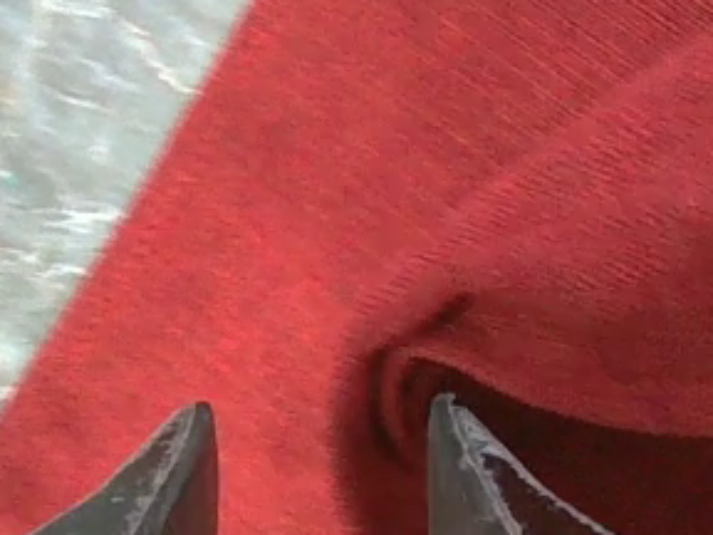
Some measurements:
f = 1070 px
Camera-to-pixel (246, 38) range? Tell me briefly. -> Depth: 196 mm.
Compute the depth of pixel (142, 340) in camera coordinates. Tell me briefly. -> 211 mm.
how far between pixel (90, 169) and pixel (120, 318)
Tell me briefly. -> Estimated: 30 mm.
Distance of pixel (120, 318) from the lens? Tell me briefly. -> About 212 mm from the camera.
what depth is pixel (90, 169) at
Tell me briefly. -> Looks like 215 mm.
